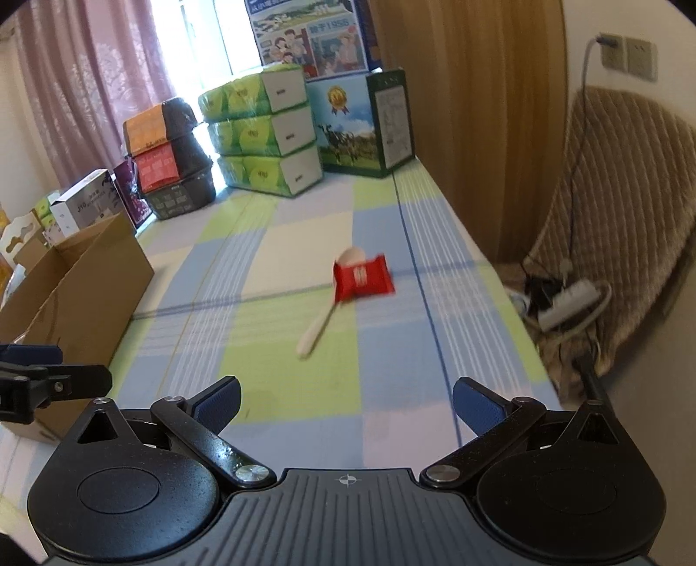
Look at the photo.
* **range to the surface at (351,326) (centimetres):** 34
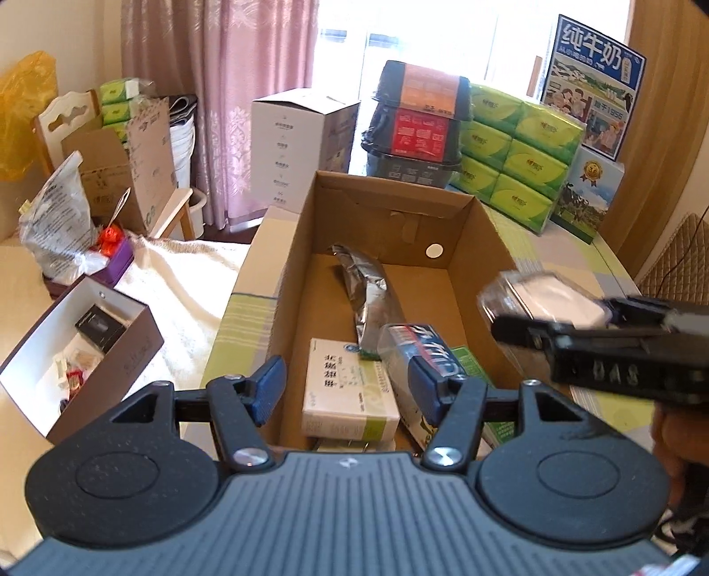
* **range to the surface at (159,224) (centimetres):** 103
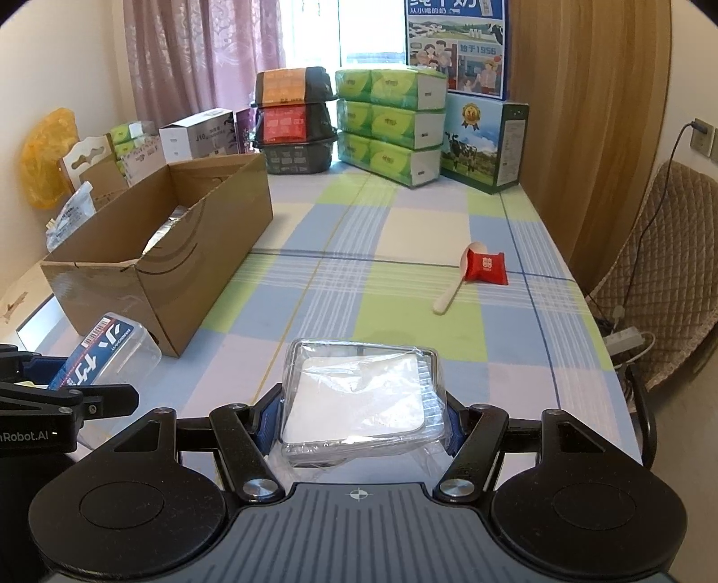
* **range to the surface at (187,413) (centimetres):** 29
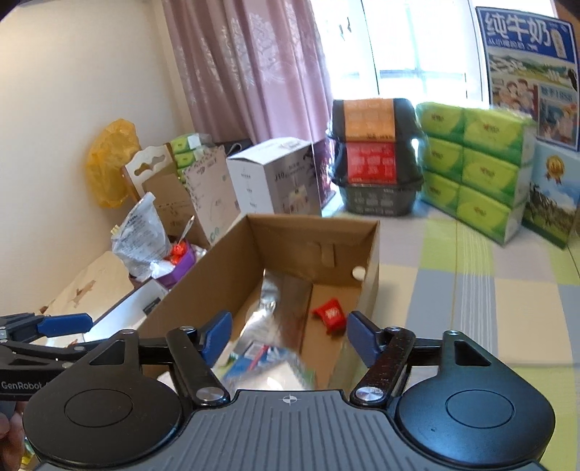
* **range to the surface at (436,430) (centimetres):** 4
